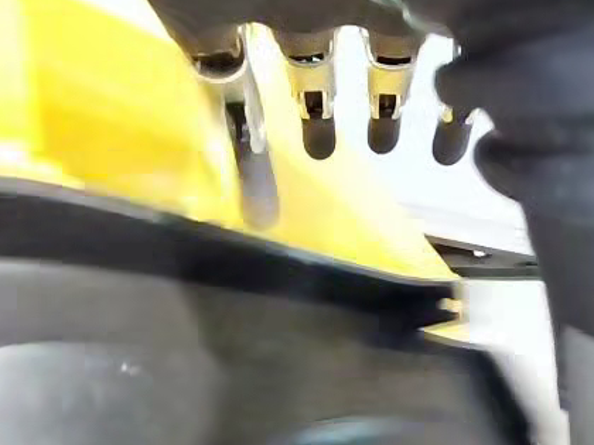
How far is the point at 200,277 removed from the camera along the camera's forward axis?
0.464 ft

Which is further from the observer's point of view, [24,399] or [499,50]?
[24,399]

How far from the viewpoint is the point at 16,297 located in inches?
4.67

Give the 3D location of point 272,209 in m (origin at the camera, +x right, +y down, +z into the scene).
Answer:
(-0.009, -0.005, 0.164)

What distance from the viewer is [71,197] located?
114mm

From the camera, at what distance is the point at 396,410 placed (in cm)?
15.2

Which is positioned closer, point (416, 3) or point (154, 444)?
point (416, 3)

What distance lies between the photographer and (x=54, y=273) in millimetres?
124

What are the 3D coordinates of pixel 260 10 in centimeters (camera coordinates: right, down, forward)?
(-0.6, -3.9, 8.4)

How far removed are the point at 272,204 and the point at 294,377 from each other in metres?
0.061

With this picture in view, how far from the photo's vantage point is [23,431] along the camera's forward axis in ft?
0.352

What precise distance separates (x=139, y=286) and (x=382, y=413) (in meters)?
0.091

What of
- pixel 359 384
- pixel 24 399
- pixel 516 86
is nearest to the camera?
pixel 516 86

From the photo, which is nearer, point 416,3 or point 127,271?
point 416,3

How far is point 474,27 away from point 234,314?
0.375ft

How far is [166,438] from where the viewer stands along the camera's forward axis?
0.120 metres

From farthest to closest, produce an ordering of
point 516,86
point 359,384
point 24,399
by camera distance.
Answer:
point 359,384 → point 24,399 → point 516,86

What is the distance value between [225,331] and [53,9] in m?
0.148

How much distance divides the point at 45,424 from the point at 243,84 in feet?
0.316

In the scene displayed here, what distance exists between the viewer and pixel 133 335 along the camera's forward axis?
0.129 meters

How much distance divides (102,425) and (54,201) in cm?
5.7

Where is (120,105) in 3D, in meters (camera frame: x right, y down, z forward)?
(-0.073, -0.049, 0.198)

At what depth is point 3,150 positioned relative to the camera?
16.9cm
